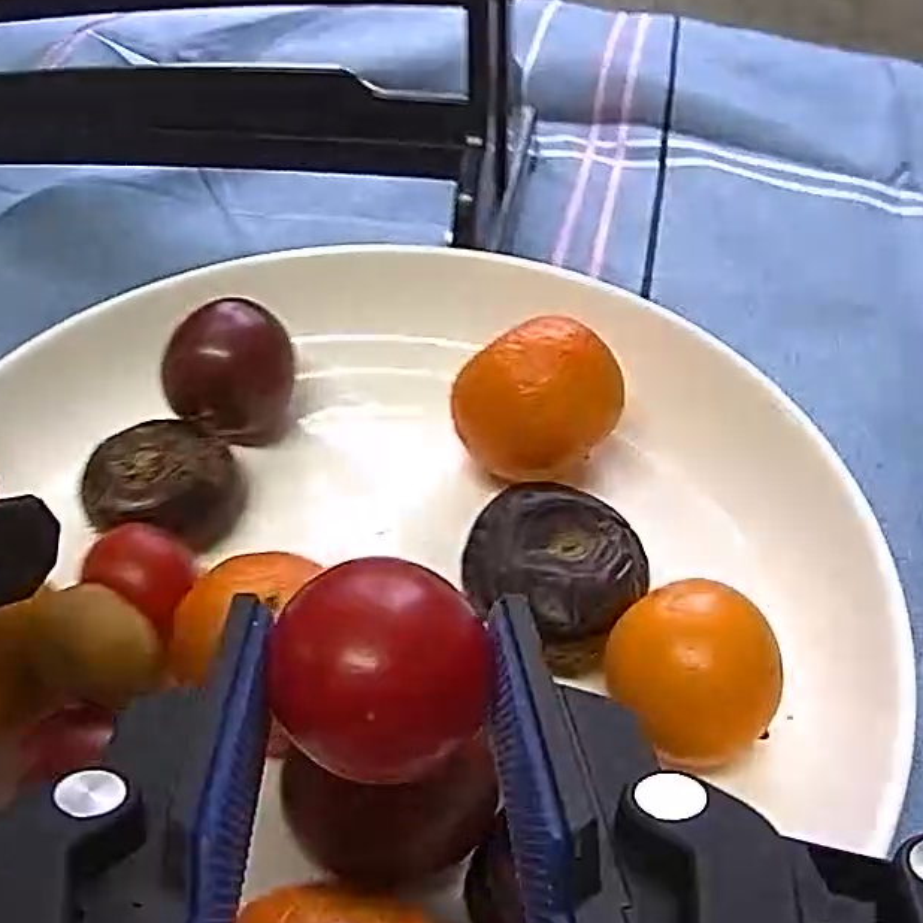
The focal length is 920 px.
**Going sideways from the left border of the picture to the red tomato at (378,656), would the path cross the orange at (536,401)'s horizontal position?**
no

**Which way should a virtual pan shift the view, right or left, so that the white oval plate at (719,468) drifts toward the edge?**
left

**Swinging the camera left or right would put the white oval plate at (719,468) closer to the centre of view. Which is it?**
right

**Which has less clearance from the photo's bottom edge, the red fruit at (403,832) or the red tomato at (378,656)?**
the red fruit

